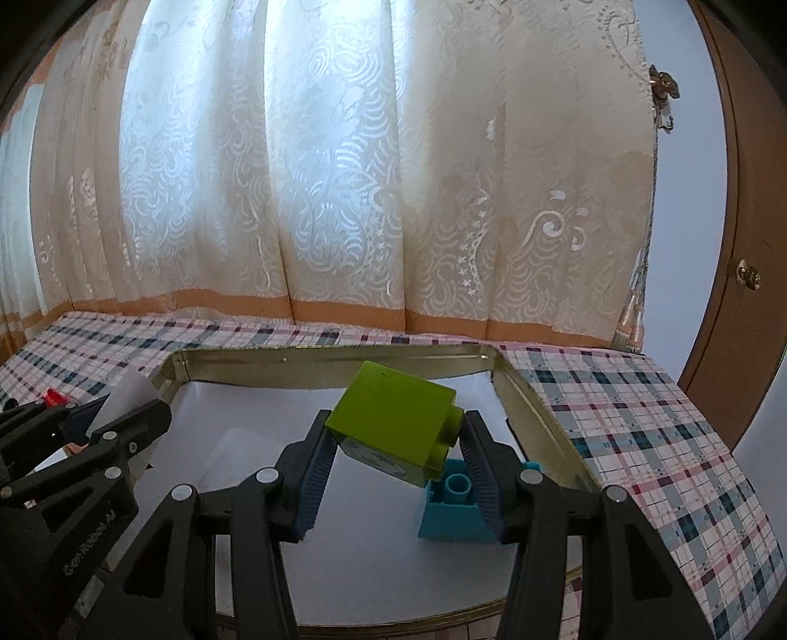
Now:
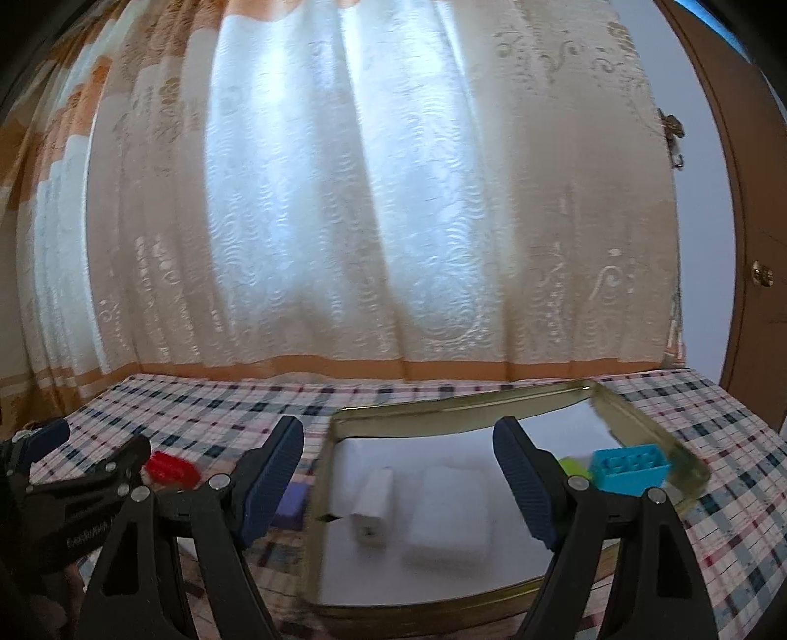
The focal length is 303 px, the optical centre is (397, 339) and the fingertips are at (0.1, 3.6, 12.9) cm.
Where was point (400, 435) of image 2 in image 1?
[248, 384]
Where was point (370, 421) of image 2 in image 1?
[213, 365]
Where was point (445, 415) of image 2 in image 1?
[299, 366]
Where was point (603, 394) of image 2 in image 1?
[504, 369]
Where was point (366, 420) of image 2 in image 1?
[209, 363]
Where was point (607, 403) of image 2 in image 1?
[507, 382]
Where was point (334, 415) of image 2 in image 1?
[175, 355]
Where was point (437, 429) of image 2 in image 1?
[289, 381]
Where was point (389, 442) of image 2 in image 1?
[236, 391]
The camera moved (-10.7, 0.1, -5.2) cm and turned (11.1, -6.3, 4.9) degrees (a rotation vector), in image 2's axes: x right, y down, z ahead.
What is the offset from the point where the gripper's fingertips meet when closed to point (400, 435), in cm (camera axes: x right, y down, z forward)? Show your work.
Same point in image 1: (248, 384)
Lens distortion: too large to triangulate
Estimated depth ≈ 28.9 cm
Right of the camera ≈ 0.3 cm
Down from the camera ≈ 9.5 cm
Offset = (right, down, depth) - fingertips = (0.3, 9.5, 28.9) - (0.1, 3.6, 12.9) = (0.2, 5.9, 16.0) cm
Would the fingertips close on that exact spot? no
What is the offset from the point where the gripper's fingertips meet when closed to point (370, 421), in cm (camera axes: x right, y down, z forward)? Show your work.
Same point in image 1: (213, 365)
Lens distortion: too large to triangulate
Estimated depth ≈ 28.2 cm
Right of the camera ≈ -2.5 cm
Down from the camera ≈ 7.9 cm
Offset = (right, down, depth) - fingertips = (-2.5, 7.9, 28.2) - (0.1, 3.6, 12.9) = (-2.6, 4.3, 15.3) cm
Would the fingertips close on that exact spot? no
